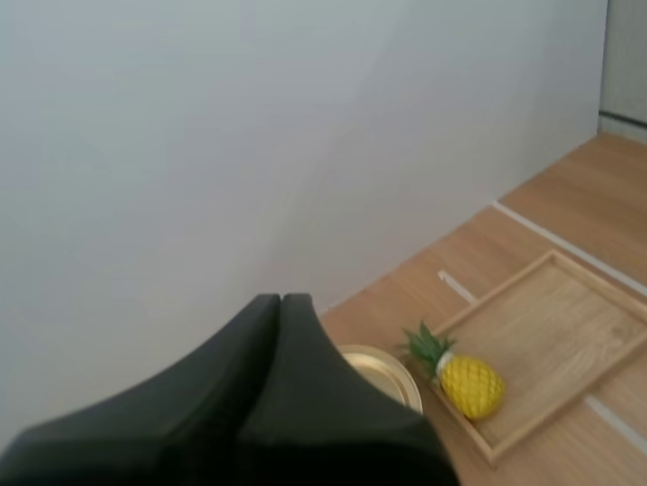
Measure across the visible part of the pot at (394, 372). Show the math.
True size ≈ 10.5 cm
Opposite edges: (351, 345), (421, 401)
Size in the image = √((421 − 351)² + (401 − 345)²) = 90 px
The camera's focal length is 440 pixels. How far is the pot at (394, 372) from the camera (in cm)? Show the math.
Depth = focal length × true size ÷ size in the image = 440 × 10.5 ÷ 90 = 51.3 cm
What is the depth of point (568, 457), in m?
0.44
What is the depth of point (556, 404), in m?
0.46
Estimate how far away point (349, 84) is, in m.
0.51
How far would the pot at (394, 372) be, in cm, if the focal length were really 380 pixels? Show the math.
Depth = focal length × true size ÷ size in the image = 380 × 10.5 ÷ 90 = 44.3 cm
